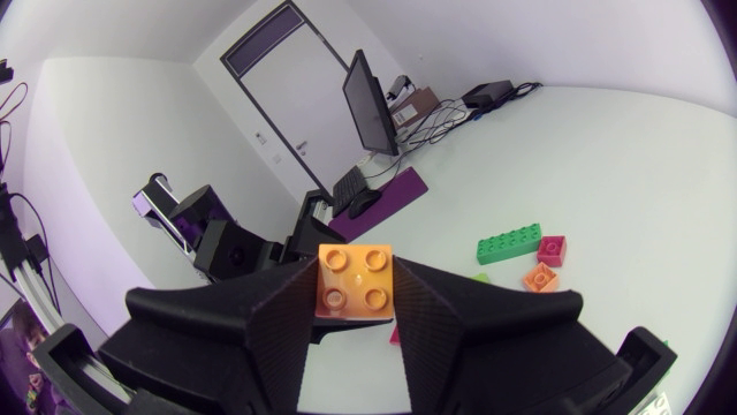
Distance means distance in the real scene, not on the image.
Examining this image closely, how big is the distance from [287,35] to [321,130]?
1.12 metres

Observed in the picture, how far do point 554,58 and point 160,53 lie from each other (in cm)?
294.2

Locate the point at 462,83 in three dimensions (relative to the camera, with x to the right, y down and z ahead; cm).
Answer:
(59.5, -63.7, 133.3)

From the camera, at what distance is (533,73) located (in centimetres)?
66.8

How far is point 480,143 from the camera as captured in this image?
2.117 feet

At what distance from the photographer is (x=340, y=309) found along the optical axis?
10.0 cm

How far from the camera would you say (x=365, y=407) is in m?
0.24

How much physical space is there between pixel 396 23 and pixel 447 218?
5.263 feet

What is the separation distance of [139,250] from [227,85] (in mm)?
2118

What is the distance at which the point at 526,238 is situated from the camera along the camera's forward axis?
0.28 meters

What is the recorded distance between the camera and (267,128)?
8.560 feet

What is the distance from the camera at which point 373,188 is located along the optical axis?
3.108ft

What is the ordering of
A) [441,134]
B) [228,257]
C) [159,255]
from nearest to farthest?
1. [228,257]
2. [441,134]
3. [159,255]

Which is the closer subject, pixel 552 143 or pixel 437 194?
pixel 552 143

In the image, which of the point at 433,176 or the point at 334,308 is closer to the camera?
the point at 334,308

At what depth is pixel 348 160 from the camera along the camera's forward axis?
8.990ft

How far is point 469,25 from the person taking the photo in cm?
82.4

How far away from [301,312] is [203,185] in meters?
2.00

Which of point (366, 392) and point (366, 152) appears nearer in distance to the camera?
point (366, 392)

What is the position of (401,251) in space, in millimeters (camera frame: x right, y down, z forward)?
(82, 111, 496)

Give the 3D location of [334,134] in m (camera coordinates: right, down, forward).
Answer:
(-0.251, -0.618, 2.652)

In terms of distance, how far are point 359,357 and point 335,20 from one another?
9.091 feet

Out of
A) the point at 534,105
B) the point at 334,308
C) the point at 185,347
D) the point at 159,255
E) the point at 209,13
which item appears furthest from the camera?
the point at 209,13
